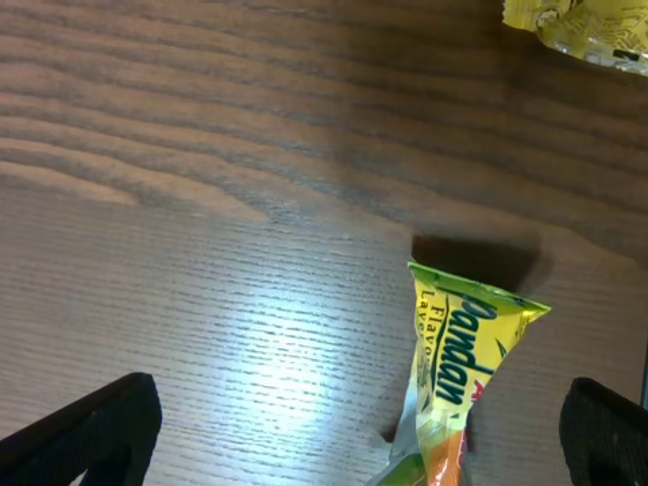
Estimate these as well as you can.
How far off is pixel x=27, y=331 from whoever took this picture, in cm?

The camera is 22.3 centimetres from pixel x=27, y=331.

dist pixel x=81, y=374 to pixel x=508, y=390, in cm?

It comes to 20.5 centimetres.

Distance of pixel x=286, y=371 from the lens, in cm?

I'd estimate 20.8 centimetres.

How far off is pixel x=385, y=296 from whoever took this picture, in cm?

It's roughly 19.5 centimetres from the lens.

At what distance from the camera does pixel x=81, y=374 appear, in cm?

About 22.3 centimetres.

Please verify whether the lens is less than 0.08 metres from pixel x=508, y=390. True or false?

false

